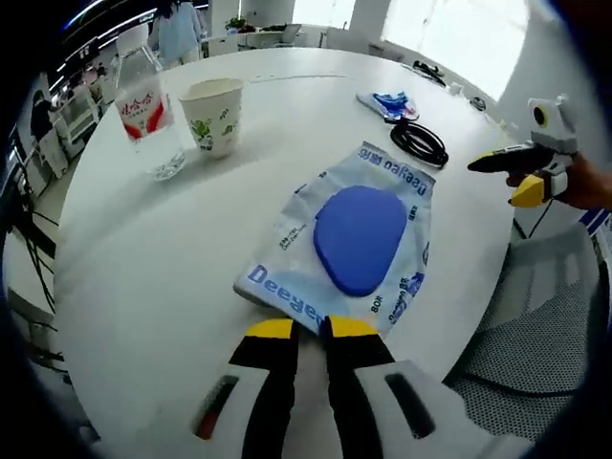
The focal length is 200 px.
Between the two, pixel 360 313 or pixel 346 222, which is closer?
pixel 360 313

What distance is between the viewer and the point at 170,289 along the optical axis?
12.7cm

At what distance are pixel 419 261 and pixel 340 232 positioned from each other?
0.08 metres

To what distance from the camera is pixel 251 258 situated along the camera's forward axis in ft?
0.50

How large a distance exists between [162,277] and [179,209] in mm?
68

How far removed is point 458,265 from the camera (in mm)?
174

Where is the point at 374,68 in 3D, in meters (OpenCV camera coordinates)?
(0.270, -0.688, 0.641)

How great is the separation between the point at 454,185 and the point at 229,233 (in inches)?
12.17

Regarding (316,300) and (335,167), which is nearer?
(316,300)

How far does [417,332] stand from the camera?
0.14 metres

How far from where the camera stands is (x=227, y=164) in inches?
7.94

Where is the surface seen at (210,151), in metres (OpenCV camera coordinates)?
(-0.112, -0.084, 0.193)

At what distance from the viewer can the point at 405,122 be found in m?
0.29

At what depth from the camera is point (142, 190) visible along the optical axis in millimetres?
169

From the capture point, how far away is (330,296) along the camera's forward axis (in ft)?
0.43

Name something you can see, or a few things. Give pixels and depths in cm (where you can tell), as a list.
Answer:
- paper cup (213, 115): 15.5 cm
- big white tabletop (143, 287): 12.1 cm
- wet wipes pack (359, 239): 15.5 cm
- clear water bottle (143, 110)

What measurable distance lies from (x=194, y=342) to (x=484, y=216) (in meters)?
0.38
